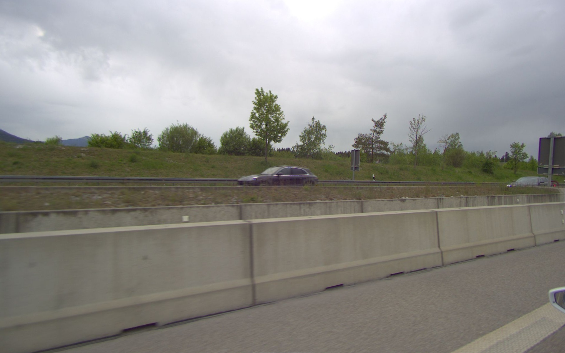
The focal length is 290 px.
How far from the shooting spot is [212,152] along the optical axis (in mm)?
31997

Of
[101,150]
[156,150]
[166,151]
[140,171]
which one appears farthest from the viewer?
[156,150]

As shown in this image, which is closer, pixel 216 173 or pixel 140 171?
pixel 140 171

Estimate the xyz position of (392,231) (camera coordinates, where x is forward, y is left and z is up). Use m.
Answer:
(4.48, -1.66, -0.79)

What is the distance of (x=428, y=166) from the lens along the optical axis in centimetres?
4818

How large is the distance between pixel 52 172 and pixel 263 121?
17.6m

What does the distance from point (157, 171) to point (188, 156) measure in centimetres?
451

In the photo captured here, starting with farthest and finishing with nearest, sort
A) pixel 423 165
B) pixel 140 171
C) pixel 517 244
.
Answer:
pixel 423 165, pixel 140 171, pixel 517 244

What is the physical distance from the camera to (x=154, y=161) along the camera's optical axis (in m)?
24.2

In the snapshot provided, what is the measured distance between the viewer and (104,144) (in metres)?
26.6

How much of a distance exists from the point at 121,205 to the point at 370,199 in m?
6.02

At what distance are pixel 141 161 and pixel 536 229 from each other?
24.3 metres

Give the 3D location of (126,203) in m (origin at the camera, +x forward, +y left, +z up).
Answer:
(5.56, 3.04, -0.46)

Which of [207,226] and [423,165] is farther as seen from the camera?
[423,165]

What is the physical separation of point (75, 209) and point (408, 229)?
560 cm

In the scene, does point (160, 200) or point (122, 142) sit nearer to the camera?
point (160, 200)

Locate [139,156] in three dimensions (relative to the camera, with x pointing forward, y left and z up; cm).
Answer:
(2427, 1217, 181)

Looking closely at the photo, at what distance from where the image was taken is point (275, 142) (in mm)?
29842

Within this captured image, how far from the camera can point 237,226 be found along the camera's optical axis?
5915mm

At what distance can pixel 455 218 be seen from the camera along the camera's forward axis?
531 cm

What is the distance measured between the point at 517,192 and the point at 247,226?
14.0 meters

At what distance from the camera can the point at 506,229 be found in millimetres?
6198

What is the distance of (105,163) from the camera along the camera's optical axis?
849 inches
